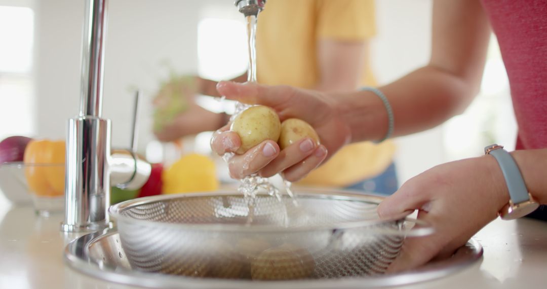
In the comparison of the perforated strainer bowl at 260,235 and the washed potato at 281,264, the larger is the perforated strainer bowl.
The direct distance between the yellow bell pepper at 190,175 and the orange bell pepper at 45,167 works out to 10.7 in.
